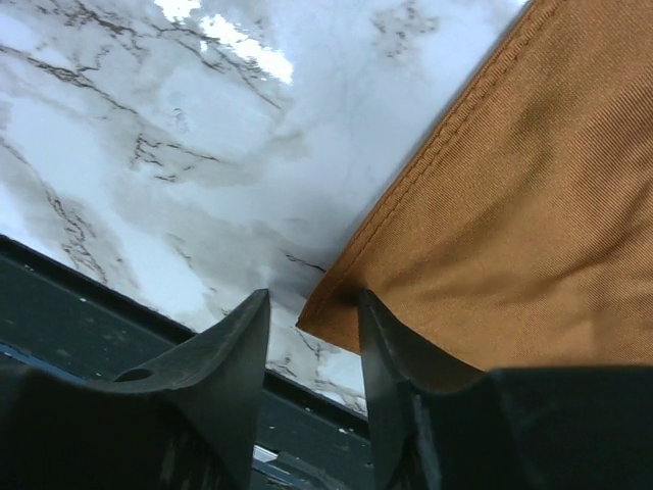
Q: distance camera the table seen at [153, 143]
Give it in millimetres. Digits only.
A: 129
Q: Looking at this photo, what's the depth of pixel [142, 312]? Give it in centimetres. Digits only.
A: 17.6
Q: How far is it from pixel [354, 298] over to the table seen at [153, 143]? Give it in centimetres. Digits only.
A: 8.7
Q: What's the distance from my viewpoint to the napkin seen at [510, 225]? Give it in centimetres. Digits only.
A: 12.7
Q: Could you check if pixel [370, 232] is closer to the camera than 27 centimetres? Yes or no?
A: Yes
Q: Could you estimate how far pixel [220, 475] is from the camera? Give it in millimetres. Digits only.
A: 80
